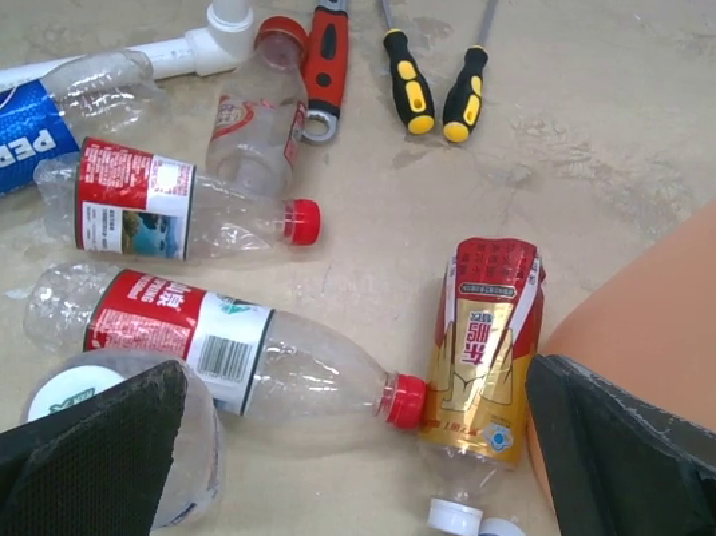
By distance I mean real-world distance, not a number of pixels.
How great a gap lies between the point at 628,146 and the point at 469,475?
34.6cm

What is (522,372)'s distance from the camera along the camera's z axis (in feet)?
1.112

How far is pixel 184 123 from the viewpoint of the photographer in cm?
44.1

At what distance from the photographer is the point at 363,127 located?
46.9cm

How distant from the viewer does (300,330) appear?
335 mm

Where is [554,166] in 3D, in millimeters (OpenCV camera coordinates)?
(171, -88, 487)

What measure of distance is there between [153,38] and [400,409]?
1.158 feet

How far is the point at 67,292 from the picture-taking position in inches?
12.71

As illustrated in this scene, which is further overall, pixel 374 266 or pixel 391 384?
pixel 374 266

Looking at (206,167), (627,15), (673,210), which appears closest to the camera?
(206,167)

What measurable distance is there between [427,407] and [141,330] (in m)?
0.168

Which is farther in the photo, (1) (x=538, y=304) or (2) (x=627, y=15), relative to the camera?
(2) (x=627, y=15)

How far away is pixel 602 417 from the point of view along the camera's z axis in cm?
10.1

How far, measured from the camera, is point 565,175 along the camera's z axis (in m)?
0.485

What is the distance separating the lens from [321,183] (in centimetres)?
44.2

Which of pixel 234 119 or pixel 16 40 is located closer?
pixel 234 119

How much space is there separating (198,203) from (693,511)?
0.337 meters

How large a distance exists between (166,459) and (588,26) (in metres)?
0.590

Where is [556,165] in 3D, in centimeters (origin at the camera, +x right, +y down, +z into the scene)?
(17.2, -8.9, 48.8)

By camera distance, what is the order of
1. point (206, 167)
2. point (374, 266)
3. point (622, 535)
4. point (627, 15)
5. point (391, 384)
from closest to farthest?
point (622, 535) → point (391, 384) → point (206, 167) → point (374, 266) → point (627, 15)

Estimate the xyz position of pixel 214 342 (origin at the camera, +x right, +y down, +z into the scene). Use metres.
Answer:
(-0.078, 0.041, 0.319)

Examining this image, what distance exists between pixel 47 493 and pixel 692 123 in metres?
0.612

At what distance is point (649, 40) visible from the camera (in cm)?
57.6
